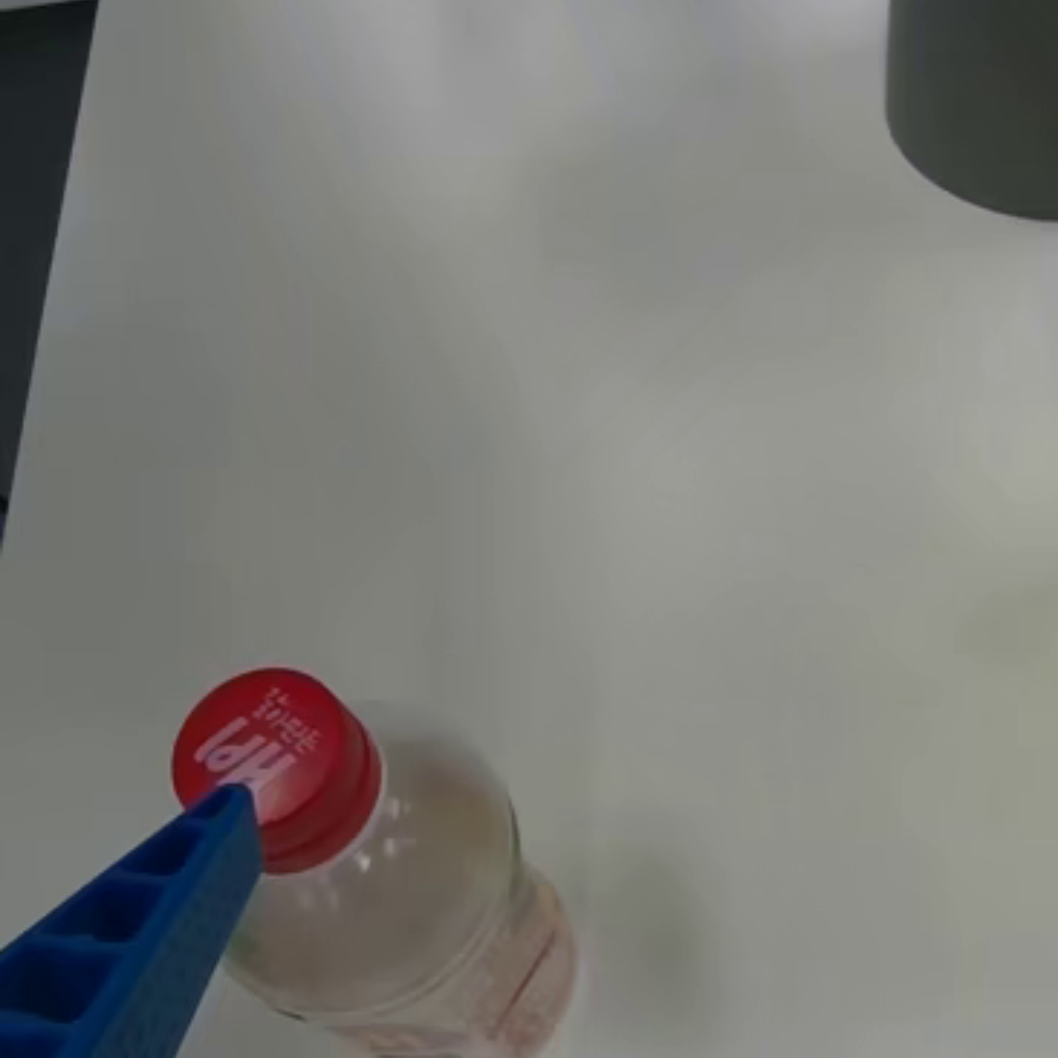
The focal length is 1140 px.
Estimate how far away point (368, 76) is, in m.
0.62
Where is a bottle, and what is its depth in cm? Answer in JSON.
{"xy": [406, 903], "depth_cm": 21.9}
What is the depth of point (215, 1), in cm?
65.8
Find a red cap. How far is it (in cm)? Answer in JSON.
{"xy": [310, 779], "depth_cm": 18.9}
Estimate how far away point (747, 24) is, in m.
0.64
